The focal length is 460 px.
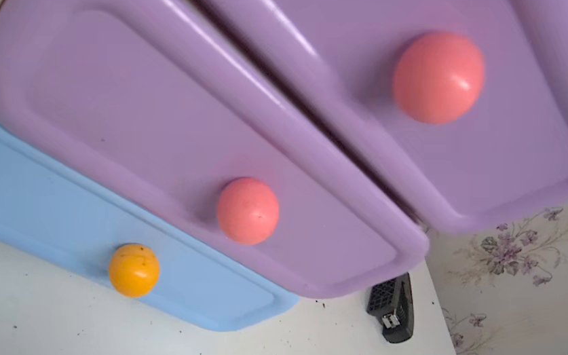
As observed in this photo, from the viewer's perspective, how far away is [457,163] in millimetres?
184

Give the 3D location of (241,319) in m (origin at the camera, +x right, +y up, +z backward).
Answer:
(-0.027, -0.082, -0.271)

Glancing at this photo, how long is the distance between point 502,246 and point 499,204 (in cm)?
63.9

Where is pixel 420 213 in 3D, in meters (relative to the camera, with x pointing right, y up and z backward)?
(0.056, -0.015, -0.204)

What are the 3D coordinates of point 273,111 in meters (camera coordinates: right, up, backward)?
(-0.005, 0.019, -0.152)

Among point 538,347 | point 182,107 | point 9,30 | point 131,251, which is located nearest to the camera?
point 9,30

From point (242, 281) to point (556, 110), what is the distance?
0.15 meters

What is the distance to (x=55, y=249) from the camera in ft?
0.66

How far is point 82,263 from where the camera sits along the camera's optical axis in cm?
21.2

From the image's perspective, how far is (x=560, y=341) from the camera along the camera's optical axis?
0.69m

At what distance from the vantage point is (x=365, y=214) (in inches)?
7.74

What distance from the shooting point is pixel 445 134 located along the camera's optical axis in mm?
173

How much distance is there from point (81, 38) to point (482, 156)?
0.14 meters

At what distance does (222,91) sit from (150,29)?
2.8 centimetres

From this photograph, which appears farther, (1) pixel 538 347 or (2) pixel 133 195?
(1) pixel 538 347

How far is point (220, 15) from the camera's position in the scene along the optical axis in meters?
0.13

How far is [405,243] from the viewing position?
21.6 cm

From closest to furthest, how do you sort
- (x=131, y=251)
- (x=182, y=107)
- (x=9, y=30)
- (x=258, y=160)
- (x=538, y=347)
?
1. (x=9, y=30)
2. (x=182, y=107)
3. (x=258, y=160)
4. (x=131, y=251)
5. (x=538, y=347)

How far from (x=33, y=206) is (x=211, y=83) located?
99mm

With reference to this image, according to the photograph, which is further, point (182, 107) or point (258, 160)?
point (258, 160)

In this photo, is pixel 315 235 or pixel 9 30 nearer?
pixel 9 30

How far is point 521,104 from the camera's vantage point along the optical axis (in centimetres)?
16.7

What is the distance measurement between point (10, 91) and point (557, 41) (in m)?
0.16
